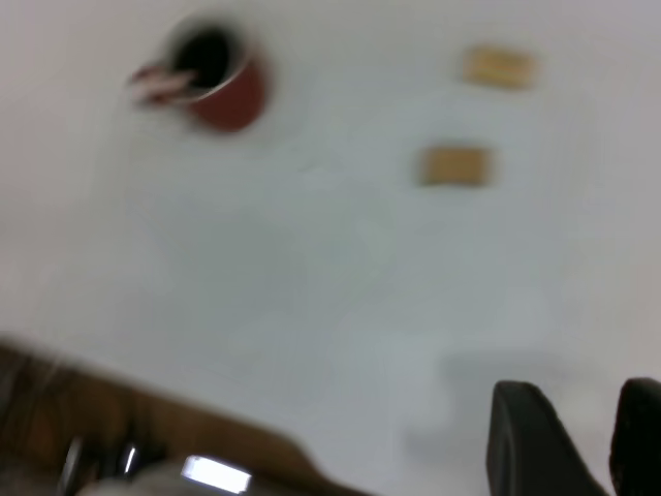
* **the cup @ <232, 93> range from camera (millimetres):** 579
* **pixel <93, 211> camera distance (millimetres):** 673
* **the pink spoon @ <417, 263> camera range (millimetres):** no pink spoon visible
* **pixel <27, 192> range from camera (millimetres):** 687
